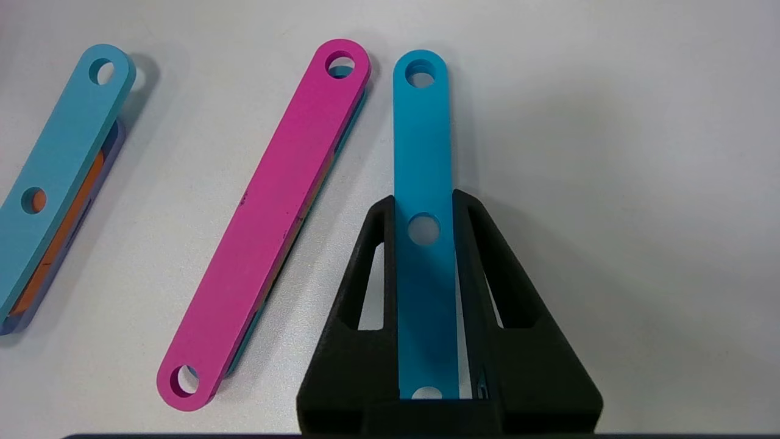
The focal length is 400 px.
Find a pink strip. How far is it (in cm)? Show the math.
Position in the image: (283, 188)
Endpoints: (175, 407), (354, 42)
Apparent size = sqrt((354 - 175)**2 + (407 - 42)**2) = 407 px
Physical size ~ 12.9 cm
Depth = focal length * physical size / apparent size = 400 * 12.9 / 407 = 12.7 cm
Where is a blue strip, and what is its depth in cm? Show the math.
Position in the image: (421, 104)
Endpoints: (420, 50), (428, 386)
Apparent size = sqrt((428 - 420)**2 + (386 - 50)**2) = 336 px
Physical size ~ 10.6 cm
Depth = focal length * physical size / apparent size = 400 * 10.6 / 336 = 12.6 cm
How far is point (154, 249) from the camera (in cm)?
14.0
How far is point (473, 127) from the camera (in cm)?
13.3
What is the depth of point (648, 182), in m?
0.126
